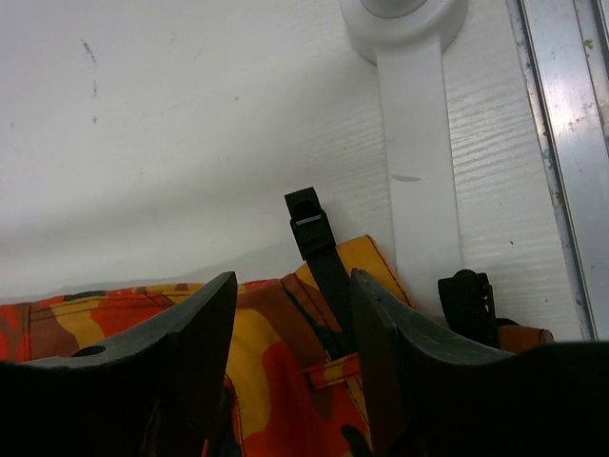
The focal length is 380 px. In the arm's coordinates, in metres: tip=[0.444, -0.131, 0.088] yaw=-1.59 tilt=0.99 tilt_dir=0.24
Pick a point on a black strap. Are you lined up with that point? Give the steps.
Black strap: at (320, 243)
Going straight down, the gripper lands at: (312, 276)
Error right in the picture ≈ 0.004 m
Error up in the picture ≈ 0.015 m
Picture right, in the arm's axes = (cos(yaw), sin(yaw)) = (cos(-1.59), sin(-1.59)) = (-0.019, -1.000)
Picture up, in the arm's axes = (-sin(yaw), cos(yaw)) = (1.000, -0.019)
Move = error right × picture right + error up × picture up = 0.004 × (-0.019, -1.000) + 0.015 × (1.000, -0.019) = (0.015, -0.004) m
New position = tip + move = (0.444, -0.131) + (0.015, -0.004) = (0.459, -0.135) m
Length of the move = √(0.015² + (-0.004)²) = 0.016 m
Lined up (within 0.02 m)? 0.016 < 0.02, so yes
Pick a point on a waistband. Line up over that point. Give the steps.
Waistband: at (276, 381)
Going straight down, the gripper lands at: (312, 276)
Error right in the picture ≈ -0.019 m
Error up in the picture ≈ -0.049 m
Picture right, in the arm's axes = (cos(yaw), sin(yaw)) = (cos(-1.59), sin(-1.59)) = (-0.019, -1.000)
Picture up, in the arm's axes = (-sin(yaw), cos(yaw)) = (1.000, -0.019)
Move = error right × picture right + error up × picture up = -0.019 × (-0.019, -1.000) + (-0.049) × (1.000, -0.019) = (-0.049, 0.020) m
New position = tip + move = (0.444, -0.131) + (-0.049, 0.020) = (0.395, -0.111) m
Length of the move = √((-0.049)² + 0.020²) = 0.053 m
Lined up to begin with (within 0.02 m)? 0.053 ≥ 0.02, so no
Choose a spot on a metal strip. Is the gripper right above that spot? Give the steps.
Metal strip: at (572, 143)
Going straight down, the gripper lands at: (312, 276)
Error right in the picture ≈ 0.115 m
Error up in the picture ≈ 0.060 m
Picture right, in the arm's axes = (cos(yaw), sin(yaw)) = (cos(-1.59), sin(-1.59)) = (-0.019, -1.000)
Picture up, in the arm's axes = (-sin(yaw), cos(yaw)) = (1.000, -0.019)
Move = error right × picture right + error up × picture up = 0.115 × (-0.019, -1.000) + 0.060 × (1.000, -0.019) = (0.058, -0.116) m
New position = tip + move = (0.444, -0.131) + (0.058, -0.116) = (0.502, -0.247) m
Length of the move = √(0.058² + (-0.116)²) = 0.130 m
Lined up (within 0.02 m)? 0.130 ≥ 0.02, so no
